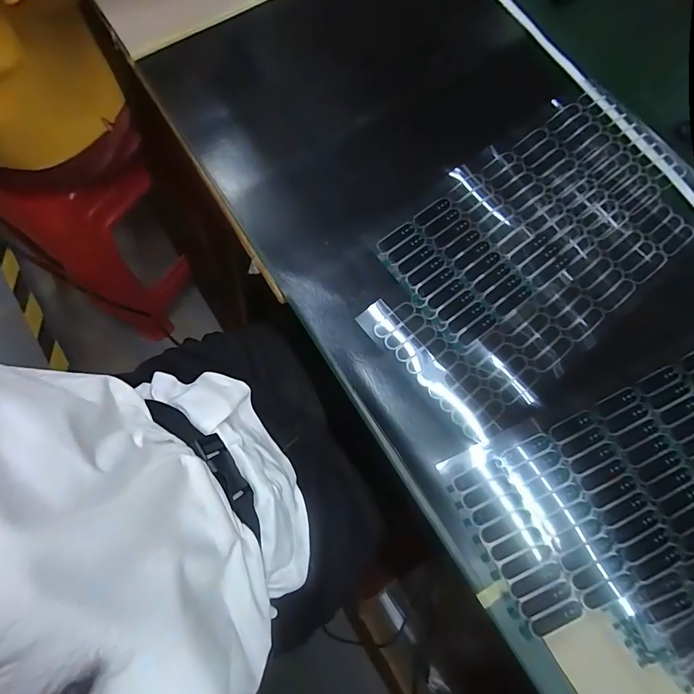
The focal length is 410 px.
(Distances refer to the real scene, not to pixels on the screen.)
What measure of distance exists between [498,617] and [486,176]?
35.9cm

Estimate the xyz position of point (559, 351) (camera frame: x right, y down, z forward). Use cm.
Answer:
(17.6, 0.4, 34.4)

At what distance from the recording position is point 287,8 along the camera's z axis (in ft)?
1.40

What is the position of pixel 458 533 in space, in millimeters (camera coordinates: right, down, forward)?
(82, 137, 305)

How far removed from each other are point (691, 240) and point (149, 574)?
48.6 cm

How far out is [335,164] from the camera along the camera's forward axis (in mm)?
378

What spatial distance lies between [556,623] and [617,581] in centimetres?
5.2

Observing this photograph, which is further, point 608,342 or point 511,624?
point 608,342

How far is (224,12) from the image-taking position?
16.17 inches

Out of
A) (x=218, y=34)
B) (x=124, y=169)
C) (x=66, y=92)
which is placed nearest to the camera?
(x=218, y=34)

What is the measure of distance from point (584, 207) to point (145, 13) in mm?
471

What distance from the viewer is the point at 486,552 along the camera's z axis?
302mm

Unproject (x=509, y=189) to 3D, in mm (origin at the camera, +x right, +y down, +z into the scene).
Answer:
(149, -145, 377)

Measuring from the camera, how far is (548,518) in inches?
11.98

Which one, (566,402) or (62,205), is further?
(62,205)

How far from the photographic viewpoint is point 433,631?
785 mm

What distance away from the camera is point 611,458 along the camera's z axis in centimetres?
31.4

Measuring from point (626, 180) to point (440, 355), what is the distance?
0.25 metres

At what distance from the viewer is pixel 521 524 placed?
0.995 ft

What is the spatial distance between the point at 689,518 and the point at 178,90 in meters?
0.59

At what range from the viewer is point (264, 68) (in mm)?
429

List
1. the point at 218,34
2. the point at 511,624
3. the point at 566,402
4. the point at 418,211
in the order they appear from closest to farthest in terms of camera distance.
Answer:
the point at 511,624, the point at 566,402, the point at 418,211, the point at 218,34

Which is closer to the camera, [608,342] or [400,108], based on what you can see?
[608,342]
